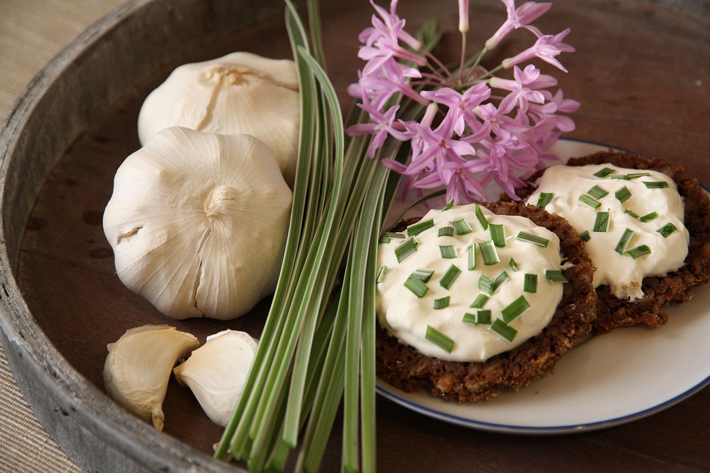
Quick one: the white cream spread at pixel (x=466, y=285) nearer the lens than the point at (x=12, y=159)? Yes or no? Yes
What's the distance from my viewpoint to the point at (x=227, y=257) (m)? That's 0.338 m.
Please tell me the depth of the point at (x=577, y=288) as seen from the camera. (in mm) 326 mm from the camera.
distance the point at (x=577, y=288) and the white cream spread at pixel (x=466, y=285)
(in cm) About 3.6 cm, straight-line.
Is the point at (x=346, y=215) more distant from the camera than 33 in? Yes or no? No
